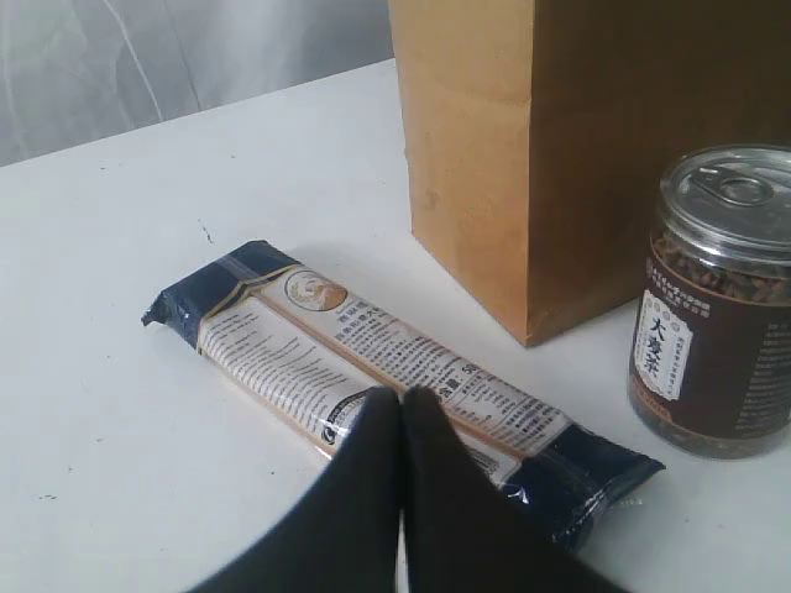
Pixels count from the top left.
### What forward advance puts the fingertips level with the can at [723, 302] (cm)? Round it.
about 10 cm

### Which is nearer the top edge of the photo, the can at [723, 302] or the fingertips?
the can at [723, 302]

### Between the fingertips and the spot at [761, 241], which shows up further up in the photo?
the spot at [761, 241]

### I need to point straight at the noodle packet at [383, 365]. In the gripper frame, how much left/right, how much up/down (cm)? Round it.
left: 1 cm, down: 8 cm

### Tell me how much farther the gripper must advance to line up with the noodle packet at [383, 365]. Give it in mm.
about 171 mm

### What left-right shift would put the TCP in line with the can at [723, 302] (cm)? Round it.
right: 12 cm

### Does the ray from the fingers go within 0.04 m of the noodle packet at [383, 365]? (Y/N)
N

